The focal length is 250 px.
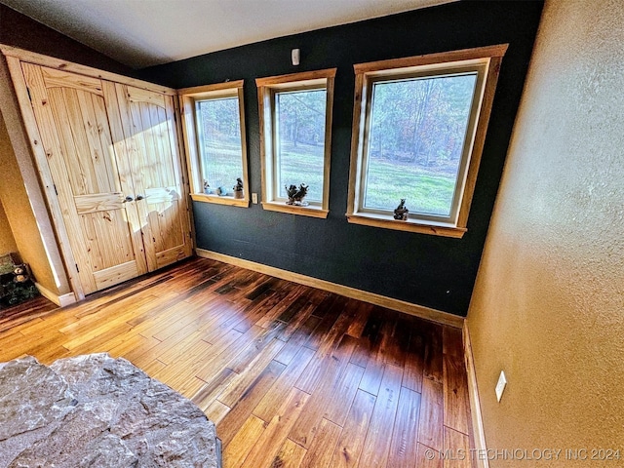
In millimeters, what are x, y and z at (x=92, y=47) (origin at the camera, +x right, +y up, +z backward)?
(-2497, 2121, -2785)

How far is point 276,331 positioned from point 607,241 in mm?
1990

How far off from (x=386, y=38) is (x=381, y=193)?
1243 millimetres

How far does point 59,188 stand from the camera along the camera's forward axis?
2.21 m

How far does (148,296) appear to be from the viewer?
256 cm

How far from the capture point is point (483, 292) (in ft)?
5.81

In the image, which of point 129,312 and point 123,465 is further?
point 129,312

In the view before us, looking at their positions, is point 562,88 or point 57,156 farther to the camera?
point 57,156

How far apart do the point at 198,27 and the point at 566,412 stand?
3418 mm

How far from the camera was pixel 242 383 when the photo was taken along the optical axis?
5.27 ft

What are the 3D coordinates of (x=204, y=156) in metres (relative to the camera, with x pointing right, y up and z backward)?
(-1.45, 1.04, -3.29)

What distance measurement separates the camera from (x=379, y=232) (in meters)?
2.36

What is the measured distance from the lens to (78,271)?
7.94 ft

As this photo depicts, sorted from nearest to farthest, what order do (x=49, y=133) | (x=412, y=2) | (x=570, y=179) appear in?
1. (x=570, y=179)
2. (x=412, y=2)
3. (x=49, y=133)

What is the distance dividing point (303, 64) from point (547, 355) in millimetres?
2636

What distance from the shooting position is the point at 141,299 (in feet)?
8.23

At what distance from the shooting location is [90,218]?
2.44 m

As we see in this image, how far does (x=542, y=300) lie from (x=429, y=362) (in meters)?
1.14

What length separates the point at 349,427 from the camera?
136cm

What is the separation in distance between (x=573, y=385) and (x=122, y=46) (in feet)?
14.0

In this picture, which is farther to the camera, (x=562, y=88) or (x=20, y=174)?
(x=20, y=174)

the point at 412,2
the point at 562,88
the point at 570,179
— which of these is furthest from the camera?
the point at 412,2

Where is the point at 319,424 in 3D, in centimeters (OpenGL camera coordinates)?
(4, -107, -137)
